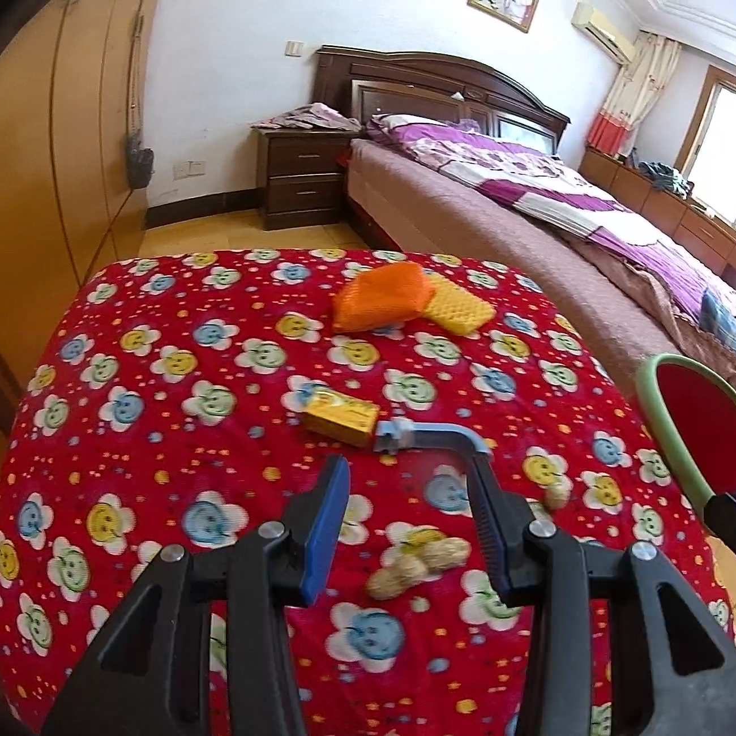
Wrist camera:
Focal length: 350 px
<question>Which way should the camera turn, right or left, for the red smiley-patterned table cover @ (x=157, y=430) to still be visible after whatever is at the centre of the current view has left the frame?</question>
<answer>Left</answer>
<question>To centre the red smiley-patterned table cover @ (x=157, y=430), which direction would be counterproductive to pan, right or left?</question>
<answer>Right</answer>
